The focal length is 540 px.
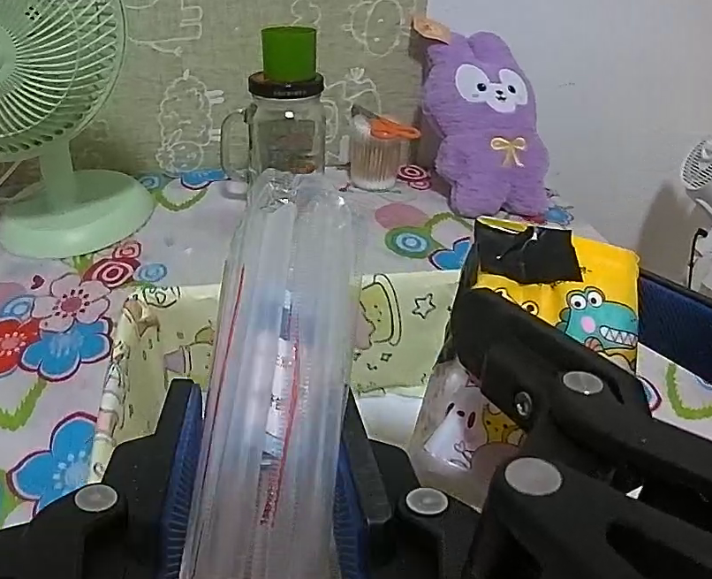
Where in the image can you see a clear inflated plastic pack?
(281, 390)

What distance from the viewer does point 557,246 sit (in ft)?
0.46

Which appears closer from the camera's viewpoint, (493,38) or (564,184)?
(493,38)

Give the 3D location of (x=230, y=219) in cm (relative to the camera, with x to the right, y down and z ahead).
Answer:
(-12.6, -7.0, 53.6)

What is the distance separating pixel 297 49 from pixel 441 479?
42.7 centimetres

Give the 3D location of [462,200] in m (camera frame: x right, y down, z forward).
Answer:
(0.115, -0.092, 0.566)

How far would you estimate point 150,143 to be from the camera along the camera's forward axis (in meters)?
0.60

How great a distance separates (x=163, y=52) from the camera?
0.54 metres

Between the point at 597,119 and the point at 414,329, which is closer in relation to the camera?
the point at 414,329

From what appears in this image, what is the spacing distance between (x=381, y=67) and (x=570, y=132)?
300mm

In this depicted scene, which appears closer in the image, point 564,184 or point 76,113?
point 76,113

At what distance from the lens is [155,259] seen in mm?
468

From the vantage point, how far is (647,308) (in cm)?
13.5

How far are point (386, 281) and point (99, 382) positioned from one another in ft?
0.67

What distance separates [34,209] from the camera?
19.00 inches

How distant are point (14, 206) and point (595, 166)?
781 millimetres

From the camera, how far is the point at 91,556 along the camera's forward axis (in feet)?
0.20

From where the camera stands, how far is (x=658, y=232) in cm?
86.2
